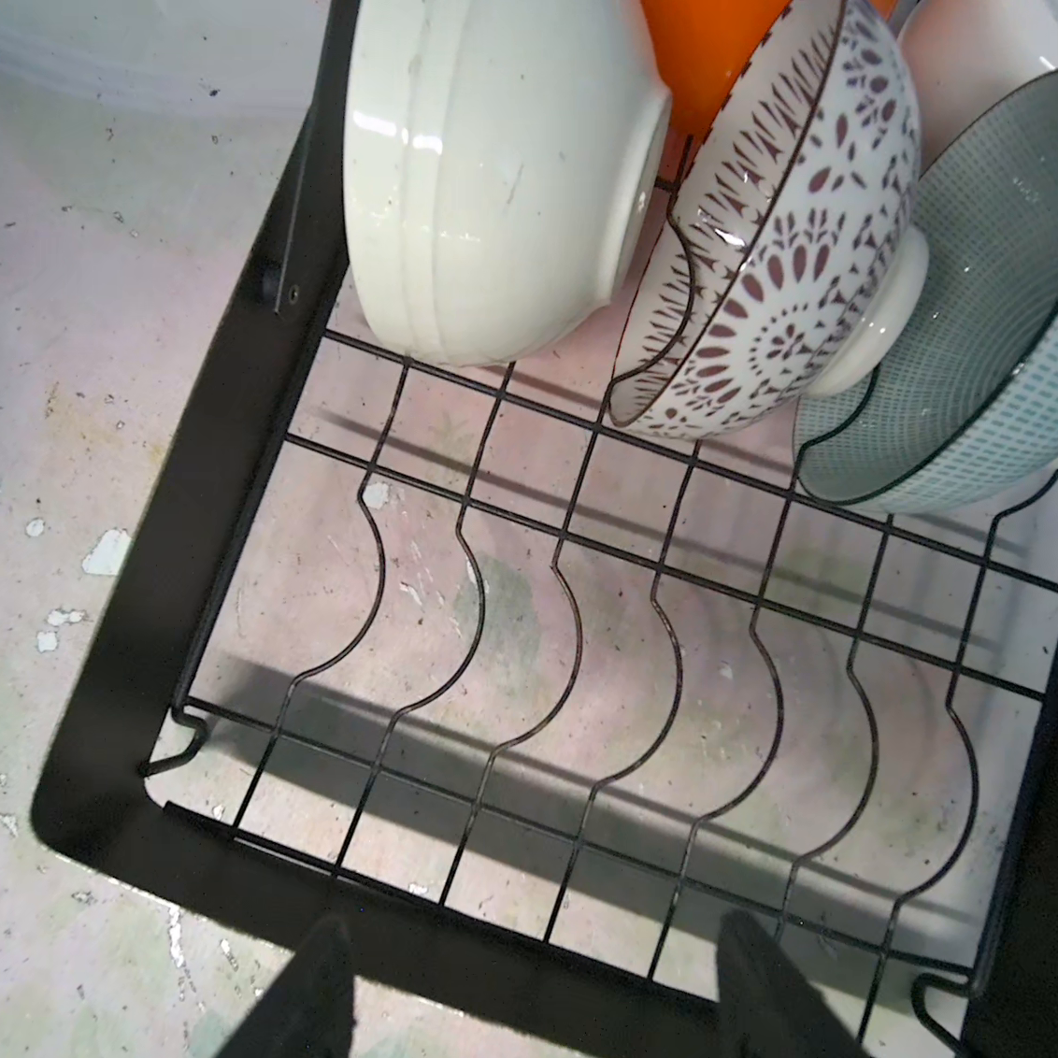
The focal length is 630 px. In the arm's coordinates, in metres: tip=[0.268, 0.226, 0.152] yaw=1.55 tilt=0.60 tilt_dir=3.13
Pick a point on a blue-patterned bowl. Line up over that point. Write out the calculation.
Blue-patterned bowl: pixel (1050, 200)
Spot straight below the gripper: (525, 785)
Offset right in the image ~ 0.141 m
Offset up in the image ~ 0.156 m
Image right, in the arm's axes = (cos(yaw), sin(yaw)) = (cos(1.55), sin(1.55)) = (0.021, 1.000)
Image up, in the arm's axes = (-sin(yaw), cos(yaw)) = (-1.000, 0.021)
Move = offset right * image right + offset up * image up = 0.141 * (0.021, 1.000) + 0.156 * (-1.000, 0.021) = (-0.153, 0.144) m
Goal = tip + move = (0.268, 0.226) + (-0.153, 0.144) = (0.115, 0.370) m
Length of the move = sqrt((-0.153)**2 + 0.144**2) = 0.210 m
Already lined up (within 0.02 m)? 0.210 >= 0.02, so no
